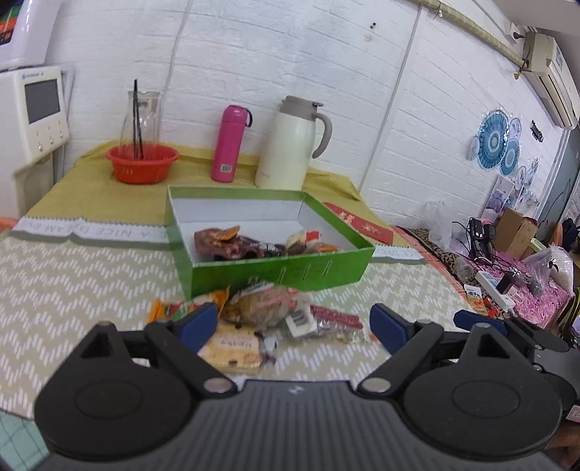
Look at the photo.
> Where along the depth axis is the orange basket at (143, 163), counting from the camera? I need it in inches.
roughly 19 inches
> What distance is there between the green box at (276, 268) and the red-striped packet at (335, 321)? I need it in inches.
roughly 4 inches
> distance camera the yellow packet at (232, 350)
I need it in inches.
roughly 10 inches
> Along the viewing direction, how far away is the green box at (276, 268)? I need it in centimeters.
roughly 32 centimeters
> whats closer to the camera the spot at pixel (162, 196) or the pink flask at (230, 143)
the spot at pixel (162, 196)
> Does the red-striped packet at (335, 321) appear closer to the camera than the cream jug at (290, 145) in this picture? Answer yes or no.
yes
